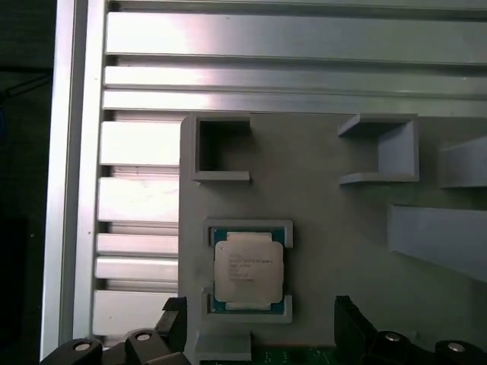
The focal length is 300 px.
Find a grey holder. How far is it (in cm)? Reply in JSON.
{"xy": [394, 131], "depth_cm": 18.2}
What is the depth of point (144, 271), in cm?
21.1
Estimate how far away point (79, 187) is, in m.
0.212
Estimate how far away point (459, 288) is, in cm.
20.2
